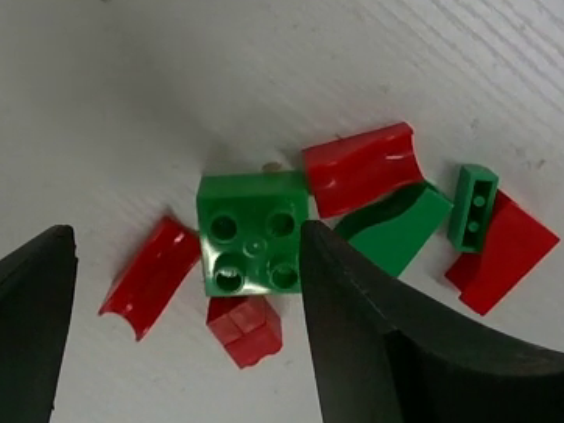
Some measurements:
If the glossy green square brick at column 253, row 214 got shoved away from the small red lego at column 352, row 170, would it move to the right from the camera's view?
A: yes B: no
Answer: B
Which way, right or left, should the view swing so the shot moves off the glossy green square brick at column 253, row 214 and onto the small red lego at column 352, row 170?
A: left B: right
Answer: B
